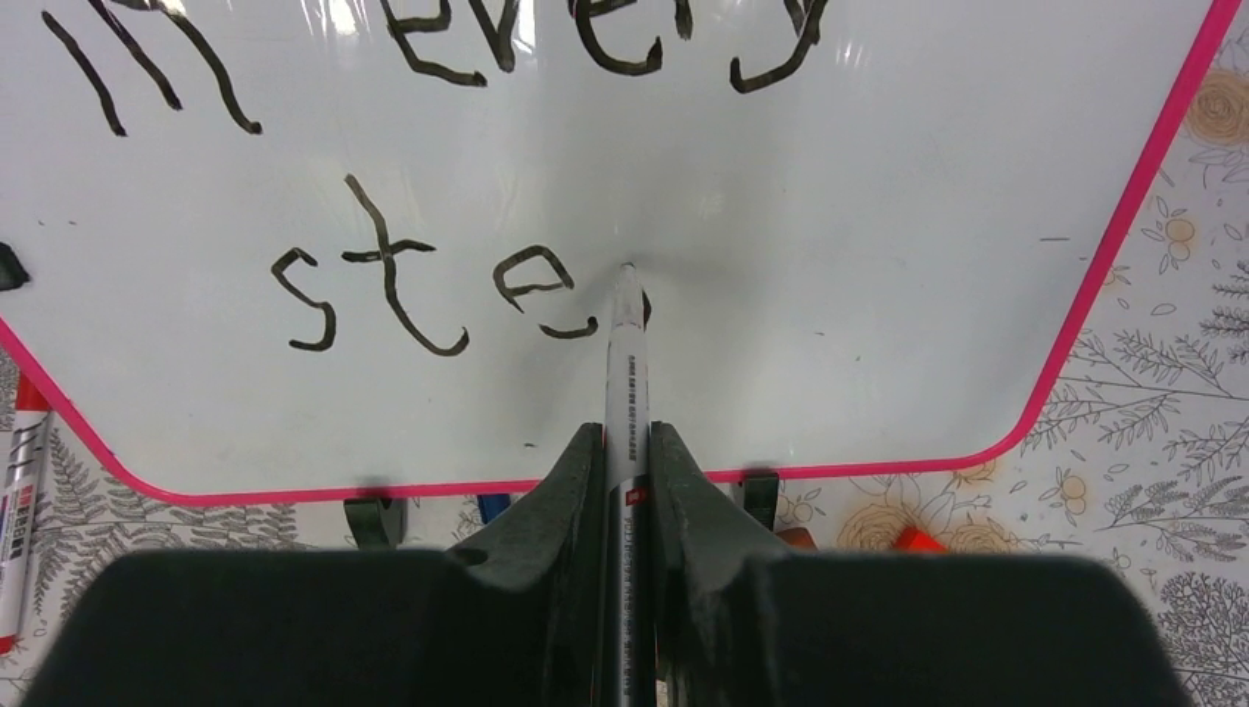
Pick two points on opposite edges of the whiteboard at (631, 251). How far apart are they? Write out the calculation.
True size ≈ 32.2 cm
Opposite edges: (15, 251), (1112, 251)
Size in pixels = 1112 - 15 = 1097 px
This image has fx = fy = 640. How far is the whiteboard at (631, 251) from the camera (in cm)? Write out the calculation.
Depth = focal length · true size / size in pixels = 640 · 32.2 / 1097 = 18.8 cm
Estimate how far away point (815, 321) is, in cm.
20.5
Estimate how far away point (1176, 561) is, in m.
0.271
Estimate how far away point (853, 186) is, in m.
0.176
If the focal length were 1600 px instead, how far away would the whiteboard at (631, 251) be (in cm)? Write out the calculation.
Depth = focal length · true size / size in pixels = 1600 · 32.2 / 1097 = 47.0 cm
